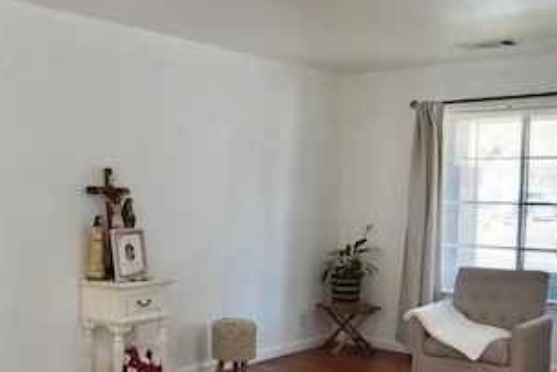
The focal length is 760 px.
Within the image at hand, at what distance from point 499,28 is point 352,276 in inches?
95.3

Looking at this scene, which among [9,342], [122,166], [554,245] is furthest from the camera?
[554,245]

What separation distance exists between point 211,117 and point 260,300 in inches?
62.5

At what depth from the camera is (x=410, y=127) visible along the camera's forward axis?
275 inches

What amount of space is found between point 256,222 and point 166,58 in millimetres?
1607

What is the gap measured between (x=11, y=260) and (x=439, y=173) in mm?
3829

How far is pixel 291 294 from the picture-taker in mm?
6652

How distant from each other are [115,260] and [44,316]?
0.55 m

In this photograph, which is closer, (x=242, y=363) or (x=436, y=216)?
(x=242, y=363)

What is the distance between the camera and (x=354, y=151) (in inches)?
286

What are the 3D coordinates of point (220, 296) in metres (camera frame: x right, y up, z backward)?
(-0.45, -0.86, -5.85)

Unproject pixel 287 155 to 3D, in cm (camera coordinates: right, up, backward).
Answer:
(7, 26, -660)

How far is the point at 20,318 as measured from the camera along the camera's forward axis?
4.29 m

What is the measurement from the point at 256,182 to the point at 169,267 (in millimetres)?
1227

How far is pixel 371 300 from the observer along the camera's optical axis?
7.07m

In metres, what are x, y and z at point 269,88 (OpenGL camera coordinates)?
(-0.09, 0.79, -6.36)

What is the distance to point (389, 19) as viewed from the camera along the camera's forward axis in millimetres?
4960

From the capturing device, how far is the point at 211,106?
18.9ft

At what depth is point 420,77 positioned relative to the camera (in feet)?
22.7

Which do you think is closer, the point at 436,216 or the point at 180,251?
the point at 180,251

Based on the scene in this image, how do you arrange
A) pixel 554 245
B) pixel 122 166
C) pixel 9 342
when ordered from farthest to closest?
pixel 554 245 > pixel 122 166 > pixel 9 342

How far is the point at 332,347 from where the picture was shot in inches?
273

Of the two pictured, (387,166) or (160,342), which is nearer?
(160,342)
